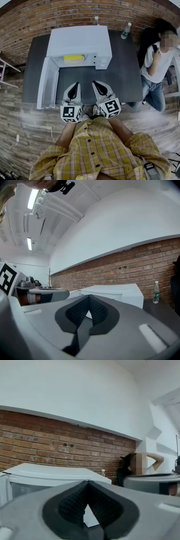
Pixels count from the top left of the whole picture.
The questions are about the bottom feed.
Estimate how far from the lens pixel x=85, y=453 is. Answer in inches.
33.2
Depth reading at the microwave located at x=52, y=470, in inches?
14.8
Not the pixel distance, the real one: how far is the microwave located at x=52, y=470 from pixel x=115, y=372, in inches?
68.0
